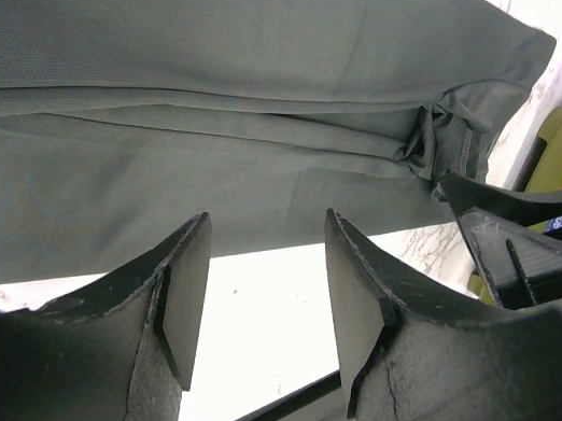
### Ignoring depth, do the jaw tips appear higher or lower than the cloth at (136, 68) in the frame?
lower

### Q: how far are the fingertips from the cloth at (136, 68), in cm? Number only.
10.7

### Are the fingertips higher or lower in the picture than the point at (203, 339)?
higher

